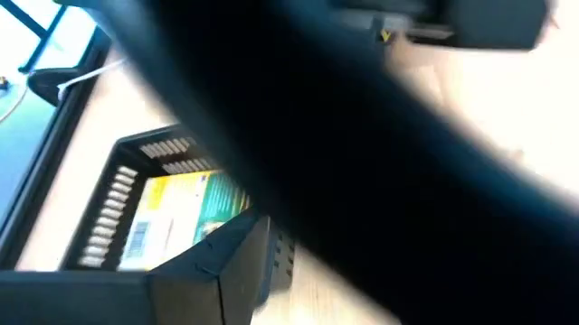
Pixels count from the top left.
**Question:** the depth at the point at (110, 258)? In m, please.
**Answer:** 0.219 m

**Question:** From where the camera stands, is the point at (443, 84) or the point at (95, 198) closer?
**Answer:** The point at (95, 198)

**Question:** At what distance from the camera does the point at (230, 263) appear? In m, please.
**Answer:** 0.063 m

